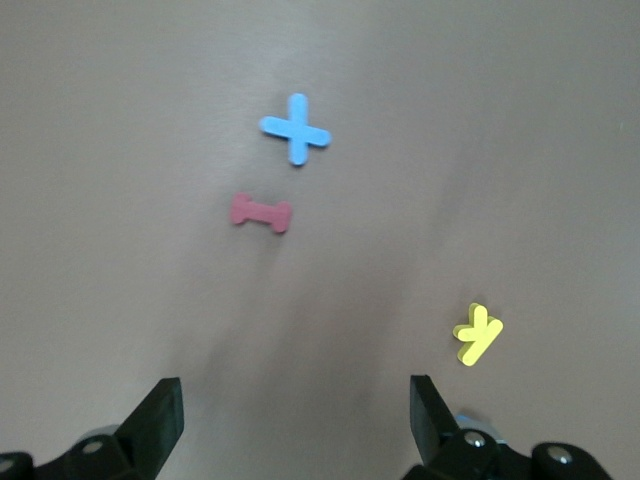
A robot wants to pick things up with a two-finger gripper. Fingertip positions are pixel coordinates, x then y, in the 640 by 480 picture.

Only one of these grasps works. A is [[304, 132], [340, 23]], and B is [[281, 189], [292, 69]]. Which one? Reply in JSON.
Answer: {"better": "B", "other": "finger_hits_object"}

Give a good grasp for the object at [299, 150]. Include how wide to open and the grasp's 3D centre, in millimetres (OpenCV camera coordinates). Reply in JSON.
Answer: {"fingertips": [[242, 168], [347, 98]], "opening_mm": 70, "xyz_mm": [-15, -60, 214]}

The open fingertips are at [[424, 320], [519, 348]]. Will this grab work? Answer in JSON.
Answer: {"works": true}

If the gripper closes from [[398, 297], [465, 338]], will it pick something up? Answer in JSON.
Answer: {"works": false, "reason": "finger_hits_object"}

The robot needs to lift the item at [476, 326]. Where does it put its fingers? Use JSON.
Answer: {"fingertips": [[432, 309], [512, 353]]}

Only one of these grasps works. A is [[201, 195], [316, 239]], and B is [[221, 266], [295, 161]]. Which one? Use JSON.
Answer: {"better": "A", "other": "blocked"}

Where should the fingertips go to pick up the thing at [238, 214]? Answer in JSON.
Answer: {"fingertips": [[223, 158], [298, 263]]}

